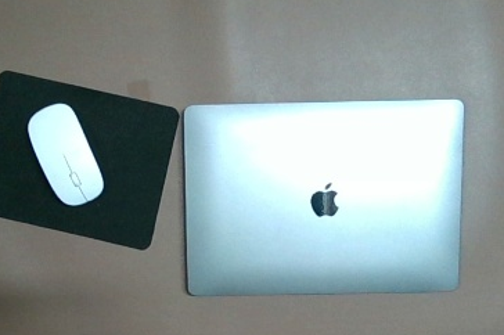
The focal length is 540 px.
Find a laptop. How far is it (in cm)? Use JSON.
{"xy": [315, 198], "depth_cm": 59.1}
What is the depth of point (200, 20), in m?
0.579
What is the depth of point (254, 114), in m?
0.584
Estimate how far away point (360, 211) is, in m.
0.590
